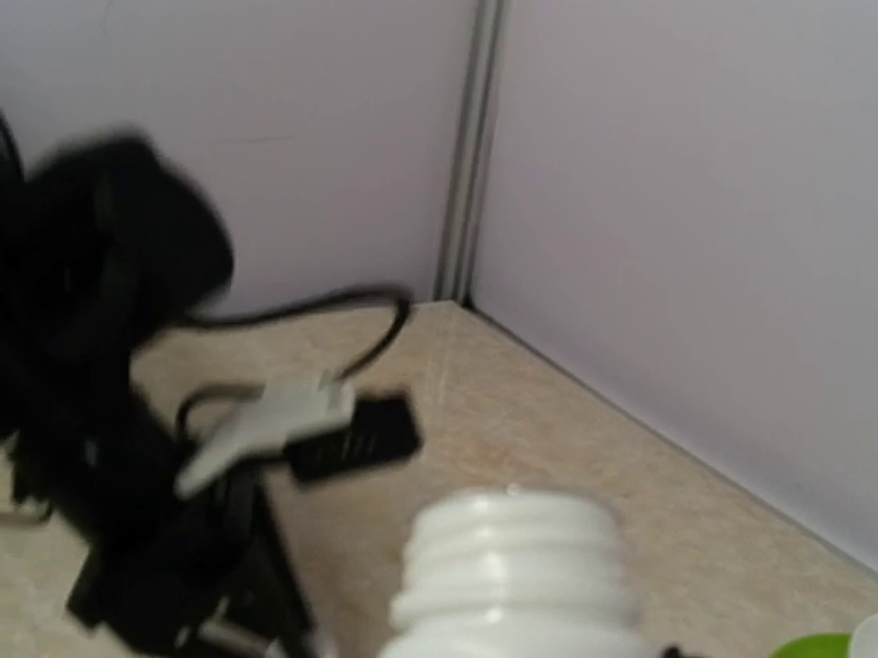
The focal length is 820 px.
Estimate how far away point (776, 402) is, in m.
0.663
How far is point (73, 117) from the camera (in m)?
0.680
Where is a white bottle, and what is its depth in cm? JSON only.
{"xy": [516, 573], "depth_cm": 7.9}
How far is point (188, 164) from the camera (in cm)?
76.4
